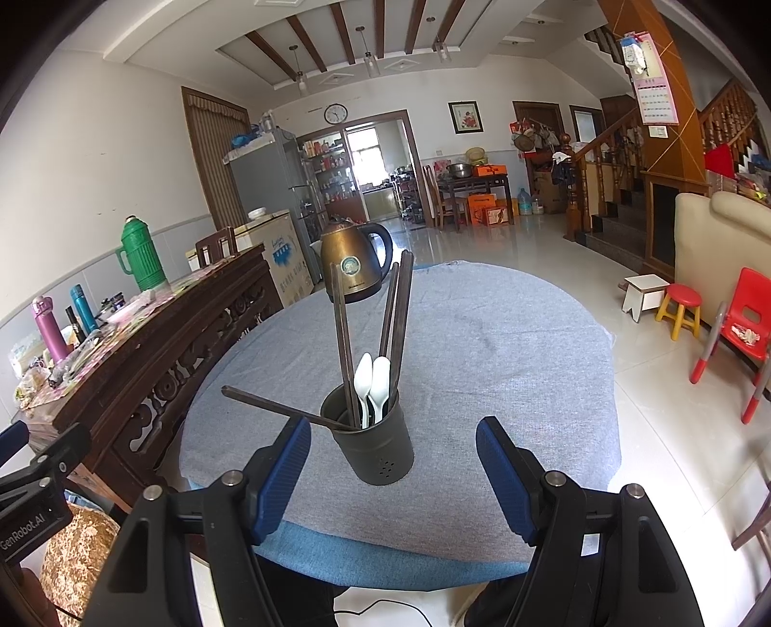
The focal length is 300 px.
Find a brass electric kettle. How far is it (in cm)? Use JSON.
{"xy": [346, 247], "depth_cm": 75.6}
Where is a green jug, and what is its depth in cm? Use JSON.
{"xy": [153, 277], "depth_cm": 85.6}
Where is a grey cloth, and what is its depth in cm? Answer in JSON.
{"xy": [499, 342], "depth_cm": 49.2}
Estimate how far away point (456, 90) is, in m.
3.441
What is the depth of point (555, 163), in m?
2.321
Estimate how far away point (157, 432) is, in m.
0.451
